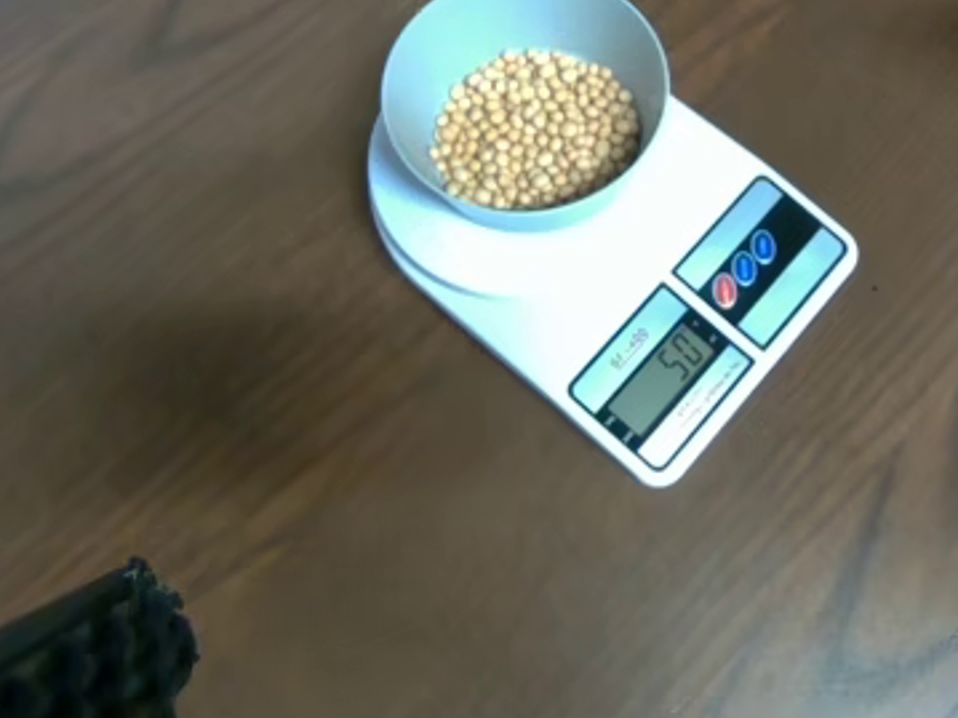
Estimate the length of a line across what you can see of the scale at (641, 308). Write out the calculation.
True size ≈ 15.4 cm
Opposite edges: (489, 347), (693, 110)
Size in pixels = √((693 - 489)² + (347 - 110)²) = 313 px
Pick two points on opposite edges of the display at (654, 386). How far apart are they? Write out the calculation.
True size ≈ 5.1 cm
Opposite edges: (625, 421), (699, 336)
Size in pixels = √((699 - 625)² + (421 - 336)²) = 113 px
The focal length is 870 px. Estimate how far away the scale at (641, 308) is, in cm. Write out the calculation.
Distance from the camera = focal length × true size / size in pixels = 870 × 15.4 / 313 = 42.8 cm
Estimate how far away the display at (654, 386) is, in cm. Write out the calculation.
Distance from the camera = focal length × true size / size in pixels = 870 × 5.1 / 113 = 39.3 cm
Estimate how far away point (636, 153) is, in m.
0.392
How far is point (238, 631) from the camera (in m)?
0.375
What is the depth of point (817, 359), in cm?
41.0
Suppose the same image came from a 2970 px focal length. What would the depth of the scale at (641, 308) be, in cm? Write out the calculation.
Distance from the camera = focal length × true size / size in pixels = 2970 × 15.4 / 313 = 146.1 cm
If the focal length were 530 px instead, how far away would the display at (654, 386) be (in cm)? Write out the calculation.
Distance from the camera = focal length × true size / size in pixels = 530 × 5.1 / 113 = 23.9 cm
